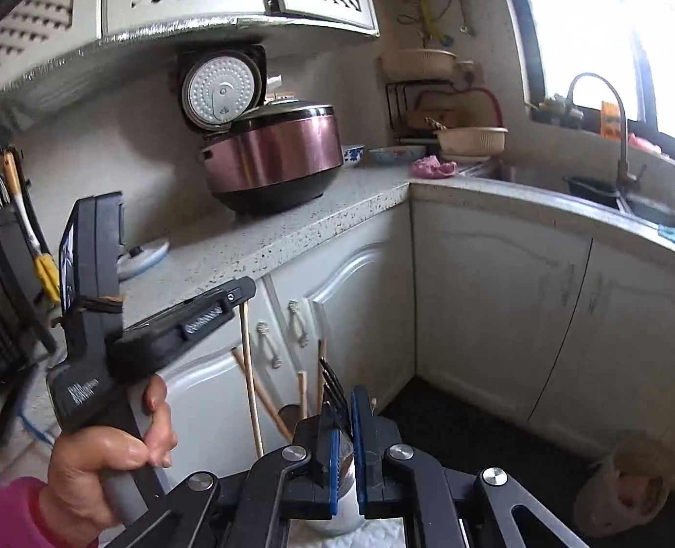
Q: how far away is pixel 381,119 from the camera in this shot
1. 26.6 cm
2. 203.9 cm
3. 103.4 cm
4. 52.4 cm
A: 3
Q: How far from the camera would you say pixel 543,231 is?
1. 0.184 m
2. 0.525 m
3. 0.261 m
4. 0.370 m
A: 2
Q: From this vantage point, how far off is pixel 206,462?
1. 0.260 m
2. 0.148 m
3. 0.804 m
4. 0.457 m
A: 4
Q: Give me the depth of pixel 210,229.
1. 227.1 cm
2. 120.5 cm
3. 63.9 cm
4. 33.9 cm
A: 3
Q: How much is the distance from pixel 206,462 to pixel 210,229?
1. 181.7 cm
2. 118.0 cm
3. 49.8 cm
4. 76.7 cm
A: 3
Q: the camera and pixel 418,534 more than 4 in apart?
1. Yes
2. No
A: 2
